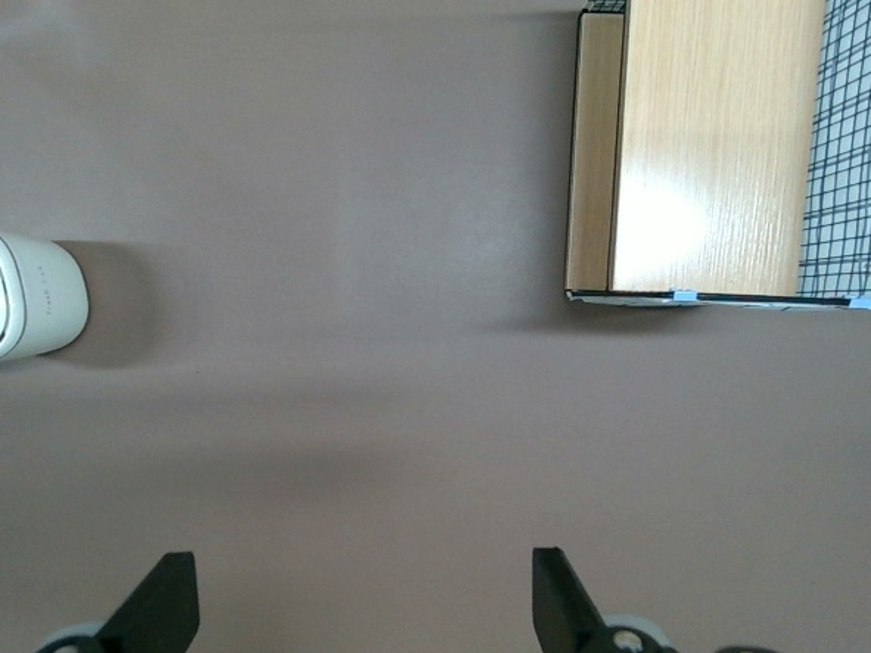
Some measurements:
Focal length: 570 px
**Question:** By how much should the gripper move forward to bring its tips level with the box at [702, 142]? Reply in plain English.
**Answer:** Roughly 12.6 inches.

**Question:** The box at [702, 142] is the target. How far do I shift sideways and vertically to align? Reply in plain English.
**Answer:** 9.6 inches right and 7.0 inches up.

